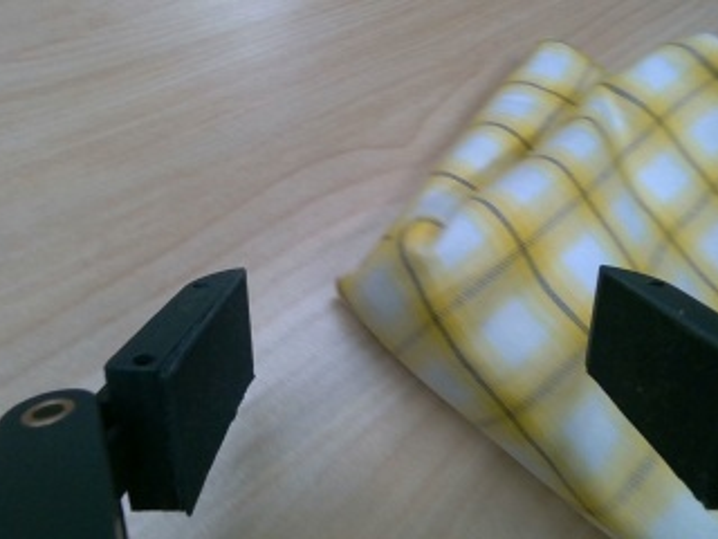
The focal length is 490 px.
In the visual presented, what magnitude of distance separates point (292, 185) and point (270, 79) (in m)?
0.05

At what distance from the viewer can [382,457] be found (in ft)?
0.46

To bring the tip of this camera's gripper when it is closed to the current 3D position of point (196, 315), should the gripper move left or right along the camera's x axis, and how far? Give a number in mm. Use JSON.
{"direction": "left", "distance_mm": 38}

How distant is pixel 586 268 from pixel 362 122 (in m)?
0.10

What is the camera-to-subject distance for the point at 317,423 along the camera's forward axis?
5.54 inches

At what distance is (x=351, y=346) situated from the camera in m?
0.15

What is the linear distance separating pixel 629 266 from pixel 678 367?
0.08 metres

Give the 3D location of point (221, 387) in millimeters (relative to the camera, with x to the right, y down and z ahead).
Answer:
(-23, 20, 83)

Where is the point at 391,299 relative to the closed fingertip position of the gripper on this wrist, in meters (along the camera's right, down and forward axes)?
(-0.003, 0.001, 0.020)

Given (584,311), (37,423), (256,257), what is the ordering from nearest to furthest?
(37,423) → (584,311) → (256,257)

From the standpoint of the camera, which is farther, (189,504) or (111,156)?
(111,156)

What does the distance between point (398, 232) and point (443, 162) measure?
0.04 meters

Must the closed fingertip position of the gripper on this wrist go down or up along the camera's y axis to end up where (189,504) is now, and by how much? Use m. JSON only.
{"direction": "down", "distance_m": 0.027}

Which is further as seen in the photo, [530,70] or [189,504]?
[530,70]

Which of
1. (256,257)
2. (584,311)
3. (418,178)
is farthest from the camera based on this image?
(418,178)

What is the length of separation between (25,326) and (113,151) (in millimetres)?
65

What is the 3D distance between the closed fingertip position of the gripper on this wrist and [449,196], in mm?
50

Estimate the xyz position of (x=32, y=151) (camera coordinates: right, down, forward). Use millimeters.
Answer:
(-110, -40, 165)

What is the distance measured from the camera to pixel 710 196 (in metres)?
0.16

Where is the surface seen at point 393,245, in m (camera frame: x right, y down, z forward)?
(0.010, -0.007, 0.135)

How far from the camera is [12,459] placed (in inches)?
2.16

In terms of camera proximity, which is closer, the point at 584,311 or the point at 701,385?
the point at 701,385

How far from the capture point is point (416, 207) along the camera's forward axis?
150 mm

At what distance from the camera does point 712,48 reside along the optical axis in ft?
0.56

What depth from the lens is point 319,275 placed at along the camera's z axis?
16.1 cm

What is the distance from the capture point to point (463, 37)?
8.78 inches

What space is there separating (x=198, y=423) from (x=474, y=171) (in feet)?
0.39
